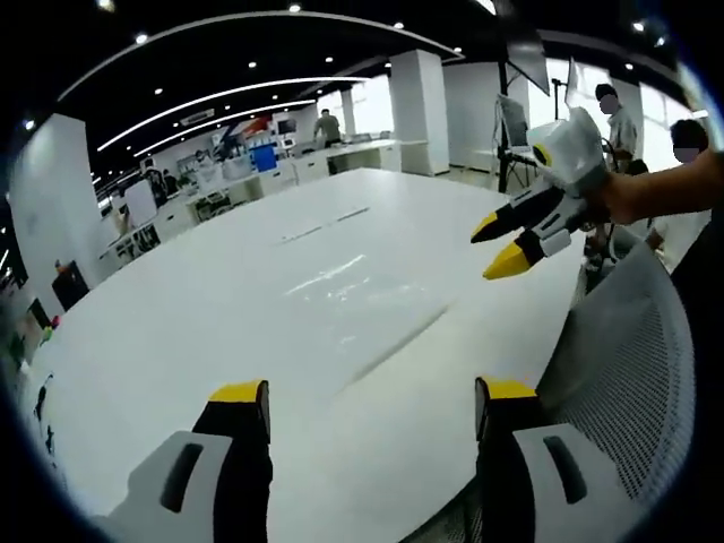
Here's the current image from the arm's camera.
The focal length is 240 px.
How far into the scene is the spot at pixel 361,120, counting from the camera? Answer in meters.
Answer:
4.998 m
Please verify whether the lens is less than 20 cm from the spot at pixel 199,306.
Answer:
No
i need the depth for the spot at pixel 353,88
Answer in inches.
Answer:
183.4 in
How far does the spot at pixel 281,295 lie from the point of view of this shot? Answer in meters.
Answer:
0.391 m
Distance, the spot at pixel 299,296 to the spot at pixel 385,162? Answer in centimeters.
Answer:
311.9 cm
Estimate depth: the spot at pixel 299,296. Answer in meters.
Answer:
0.383 m
